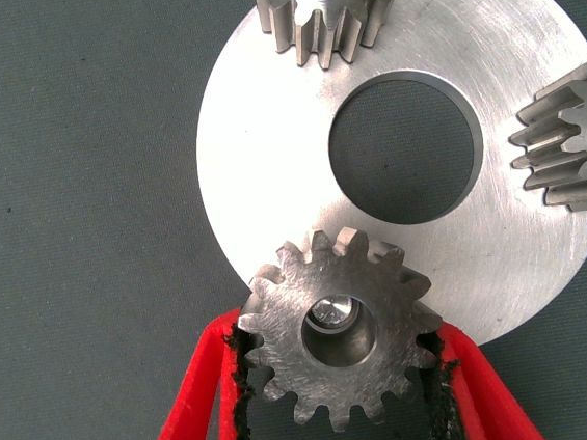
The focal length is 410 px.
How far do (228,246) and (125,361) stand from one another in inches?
2.10

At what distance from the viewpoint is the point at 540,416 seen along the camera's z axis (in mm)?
133

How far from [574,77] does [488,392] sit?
0.090 metres

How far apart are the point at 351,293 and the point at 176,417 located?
0.124ft

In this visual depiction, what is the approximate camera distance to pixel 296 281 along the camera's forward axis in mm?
78

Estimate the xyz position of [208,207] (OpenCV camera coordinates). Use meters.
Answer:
(-0.027, -0.004, 0.131)

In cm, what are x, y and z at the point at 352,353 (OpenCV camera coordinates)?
(1.2, 2.7, 8.0)

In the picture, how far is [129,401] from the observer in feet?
0.439

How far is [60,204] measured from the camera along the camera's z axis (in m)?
0.137

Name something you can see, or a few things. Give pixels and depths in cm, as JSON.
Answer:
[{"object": "round silver plate", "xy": [267, 154], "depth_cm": 13.0}]

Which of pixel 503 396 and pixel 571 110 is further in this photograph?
pixel 571 110

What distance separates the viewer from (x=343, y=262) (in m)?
0.078

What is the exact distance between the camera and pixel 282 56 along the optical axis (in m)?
0.130

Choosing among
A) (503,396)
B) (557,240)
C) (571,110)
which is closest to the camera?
(503,396)

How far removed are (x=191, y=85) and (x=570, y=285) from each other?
144mm

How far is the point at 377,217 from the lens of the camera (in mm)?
135

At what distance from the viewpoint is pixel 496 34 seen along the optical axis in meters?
0.130

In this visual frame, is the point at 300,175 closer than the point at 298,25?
No
